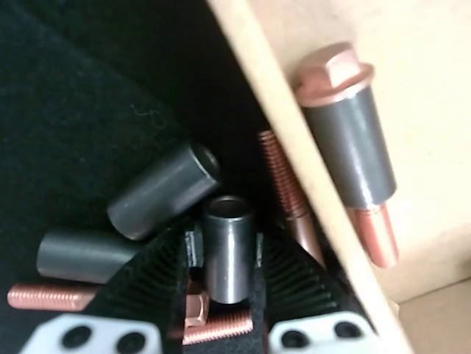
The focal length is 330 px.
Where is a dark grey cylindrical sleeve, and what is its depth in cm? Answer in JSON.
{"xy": [71, 254], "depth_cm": 12.2}
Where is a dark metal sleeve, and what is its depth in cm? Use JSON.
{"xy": [346, 127], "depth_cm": 9.7}
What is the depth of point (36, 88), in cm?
10.9
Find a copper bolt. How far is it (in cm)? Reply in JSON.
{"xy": [232, 324], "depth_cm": 14.5}
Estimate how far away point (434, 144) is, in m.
0.118
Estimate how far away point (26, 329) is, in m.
0.157
